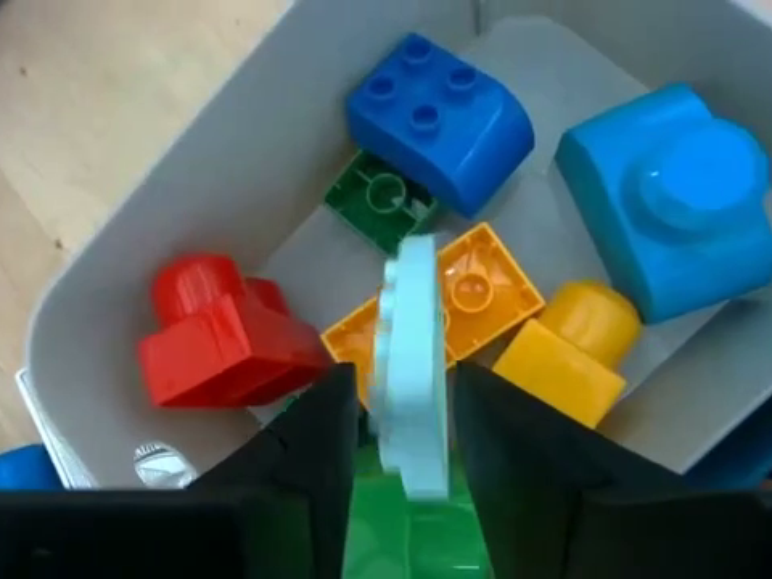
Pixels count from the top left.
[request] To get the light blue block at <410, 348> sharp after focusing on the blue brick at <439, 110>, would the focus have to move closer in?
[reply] yes
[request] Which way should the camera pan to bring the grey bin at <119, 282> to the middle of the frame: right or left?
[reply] left
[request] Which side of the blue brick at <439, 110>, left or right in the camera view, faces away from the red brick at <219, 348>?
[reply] right
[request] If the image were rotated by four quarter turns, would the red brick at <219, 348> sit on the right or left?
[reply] left
